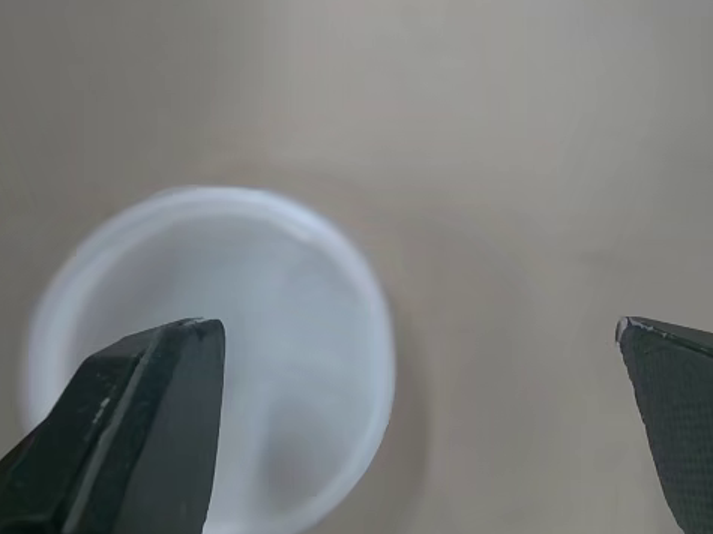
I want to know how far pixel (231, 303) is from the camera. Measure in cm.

About 11.1 centimetres.

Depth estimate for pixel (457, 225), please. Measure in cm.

About 12.6 centimetres.

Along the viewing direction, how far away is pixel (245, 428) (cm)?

About 10.8 centimetres.

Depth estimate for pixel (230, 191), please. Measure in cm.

About 11.7 centimetres.

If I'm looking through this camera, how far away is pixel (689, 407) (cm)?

About 7.9 centimetres.

